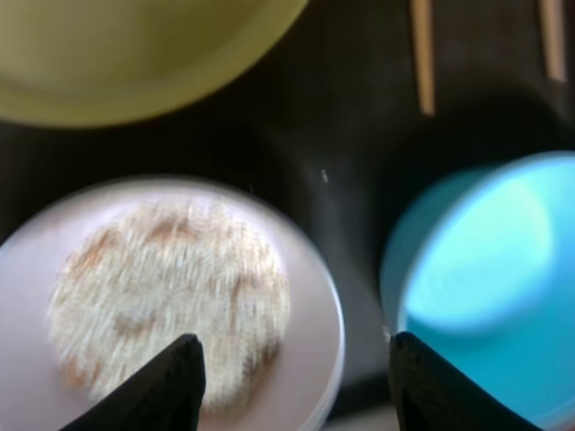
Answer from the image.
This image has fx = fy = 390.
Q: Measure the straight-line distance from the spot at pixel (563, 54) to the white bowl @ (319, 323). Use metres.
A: About 0.163m.
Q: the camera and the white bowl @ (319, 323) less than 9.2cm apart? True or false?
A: false
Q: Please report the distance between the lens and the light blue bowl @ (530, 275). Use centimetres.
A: That's 19.5cm.
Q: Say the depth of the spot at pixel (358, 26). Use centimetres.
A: Estimated at 15.5cm.
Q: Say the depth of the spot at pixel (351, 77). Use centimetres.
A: It's 15.9cm away.
